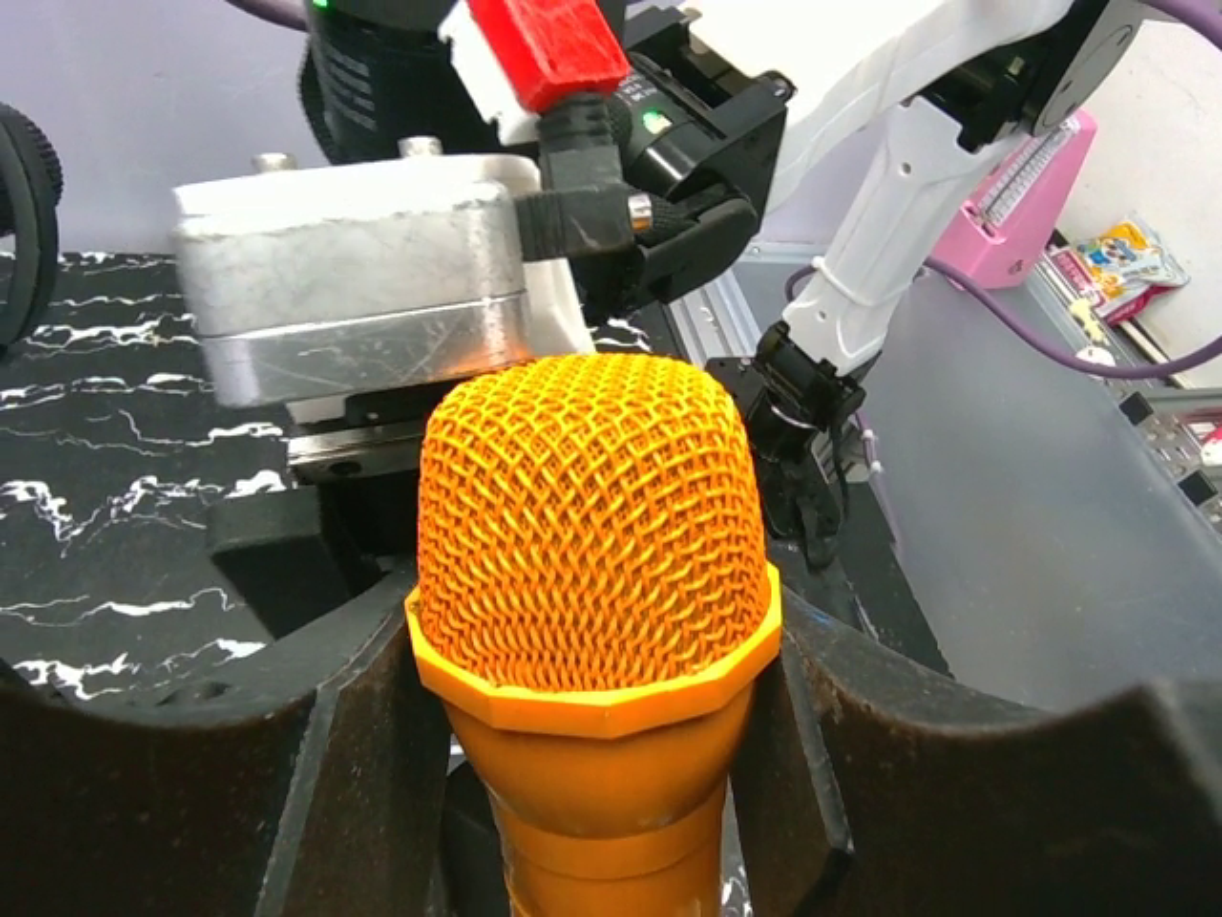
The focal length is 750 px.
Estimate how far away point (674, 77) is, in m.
0.246
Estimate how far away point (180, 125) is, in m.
0.608
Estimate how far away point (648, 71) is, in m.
0.241
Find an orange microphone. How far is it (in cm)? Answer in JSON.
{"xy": [596, 600], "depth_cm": 8.1}
